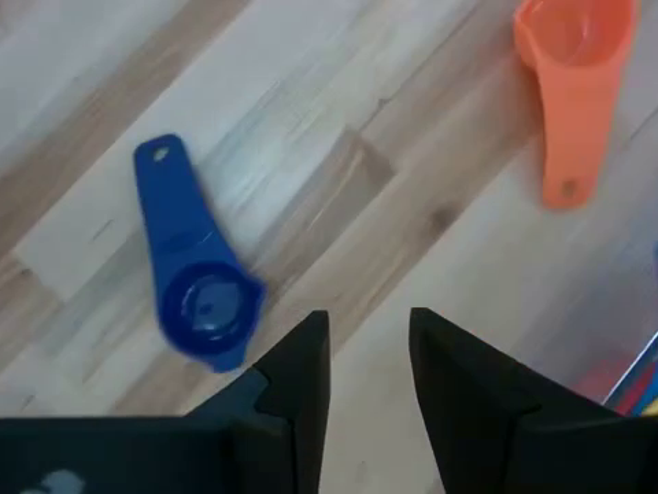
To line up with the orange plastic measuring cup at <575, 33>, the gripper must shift right.
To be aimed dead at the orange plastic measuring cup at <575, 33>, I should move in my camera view up.
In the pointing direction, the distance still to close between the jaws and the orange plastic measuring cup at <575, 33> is 179 mm.
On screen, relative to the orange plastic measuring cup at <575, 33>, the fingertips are lower.
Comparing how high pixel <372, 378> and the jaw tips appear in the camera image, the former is lower.
